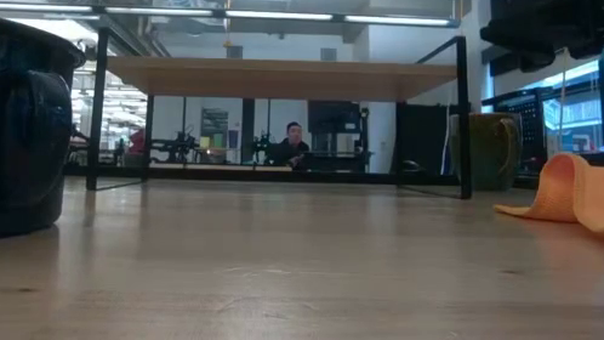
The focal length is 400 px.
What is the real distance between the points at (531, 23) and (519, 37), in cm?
1.4
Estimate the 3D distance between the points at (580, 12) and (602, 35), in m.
0.030
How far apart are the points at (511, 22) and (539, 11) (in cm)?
2.4
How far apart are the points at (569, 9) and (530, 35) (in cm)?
3.9
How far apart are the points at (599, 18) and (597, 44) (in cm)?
4.3
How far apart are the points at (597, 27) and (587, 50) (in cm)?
5.4
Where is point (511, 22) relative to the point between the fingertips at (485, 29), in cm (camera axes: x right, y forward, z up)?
1.4, -1.8, 0.3
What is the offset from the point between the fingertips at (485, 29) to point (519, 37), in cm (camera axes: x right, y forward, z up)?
2.1, -1.8, -1.1
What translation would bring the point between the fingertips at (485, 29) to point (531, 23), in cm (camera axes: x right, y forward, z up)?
2.9, -2.4, 0.0
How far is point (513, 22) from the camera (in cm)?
36.7
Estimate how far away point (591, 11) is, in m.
0.336
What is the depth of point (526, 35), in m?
0.362
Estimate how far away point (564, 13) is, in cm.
35.9
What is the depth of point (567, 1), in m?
0.352
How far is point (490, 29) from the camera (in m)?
0.373
